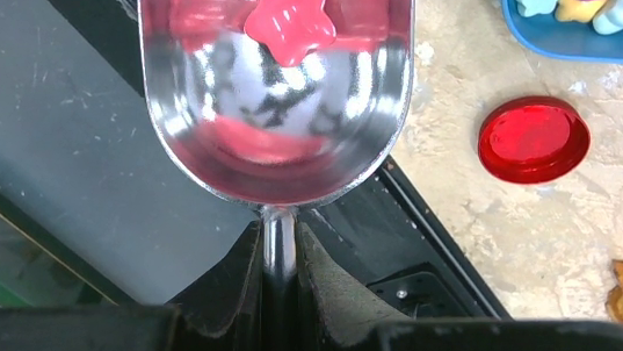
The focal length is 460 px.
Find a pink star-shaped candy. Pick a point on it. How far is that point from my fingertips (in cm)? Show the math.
Where the fingertips would meet: pixel (279, 221), depth ≈ 14.9 cm
Pink star-shaped candy: pixel (287, 16), depth ≈ 11.9 cm
Forward = object depth − fingertip depth = 11.9 − 14.9 = -3.0 cm
Right of the fingertips ≈ 0.2 cm
Down from the fingertips ≈ -5.7 cm
Total distance = √(forward² + right² + down²) = √((-3.0)² + 0.2² + (-5.7)²) = 6.4 cm
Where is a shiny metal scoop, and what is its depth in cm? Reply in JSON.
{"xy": [275, 137], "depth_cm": 12.3}
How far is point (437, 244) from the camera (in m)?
0.38
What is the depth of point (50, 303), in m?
0.57
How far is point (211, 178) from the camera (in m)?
0.12
